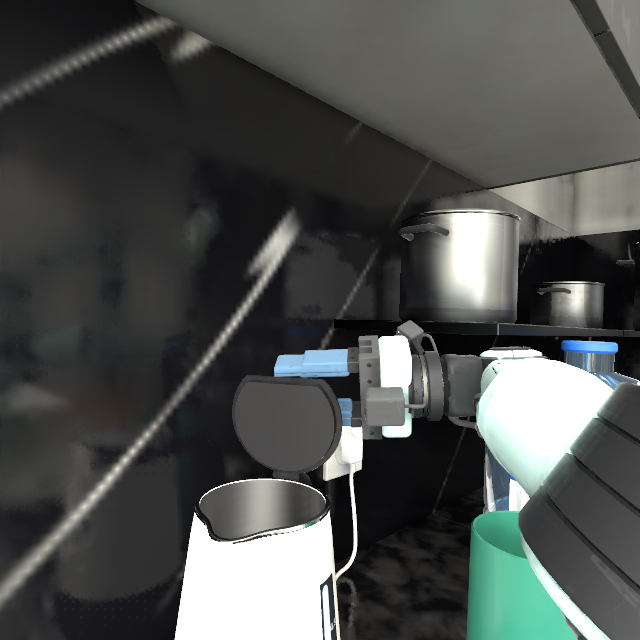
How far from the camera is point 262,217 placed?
589 millimetres

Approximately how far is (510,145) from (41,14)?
0.710 metres

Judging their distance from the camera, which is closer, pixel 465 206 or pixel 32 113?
pixel 32 113

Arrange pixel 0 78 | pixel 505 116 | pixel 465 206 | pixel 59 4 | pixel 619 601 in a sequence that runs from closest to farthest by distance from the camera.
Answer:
1. pixel 619 601
2. pixel 0 78
3. pixel 59 4
4. pixel 505 116
5. pixel 465 206

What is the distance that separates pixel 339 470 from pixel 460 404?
318 millimetres

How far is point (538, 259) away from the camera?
129.4cm

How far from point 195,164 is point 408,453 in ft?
2.024

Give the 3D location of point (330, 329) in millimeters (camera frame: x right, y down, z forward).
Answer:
(16, 14, 684)

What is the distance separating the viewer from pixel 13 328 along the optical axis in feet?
1.302

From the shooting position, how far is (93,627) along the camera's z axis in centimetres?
44.9

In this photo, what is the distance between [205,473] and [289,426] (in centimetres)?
15.7

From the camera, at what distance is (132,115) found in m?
0.467

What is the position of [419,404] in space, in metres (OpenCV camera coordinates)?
(0.095, 0.080, 0.429)

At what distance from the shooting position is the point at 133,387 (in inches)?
18.62

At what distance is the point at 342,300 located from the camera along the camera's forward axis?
0.702 m

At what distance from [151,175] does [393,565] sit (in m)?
0.651

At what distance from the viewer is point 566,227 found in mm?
1516

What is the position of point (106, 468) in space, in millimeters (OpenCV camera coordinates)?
(-215, 150, 455)

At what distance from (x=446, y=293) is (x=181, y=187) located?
361mm

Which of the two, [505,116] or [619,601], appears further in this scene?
[505,116]

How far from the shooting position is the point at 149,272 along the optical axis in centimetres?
48.3

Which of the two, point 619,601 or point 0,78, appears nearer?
point 619,601

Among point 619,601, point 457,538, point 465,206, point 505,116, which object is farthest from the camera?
point 465,206
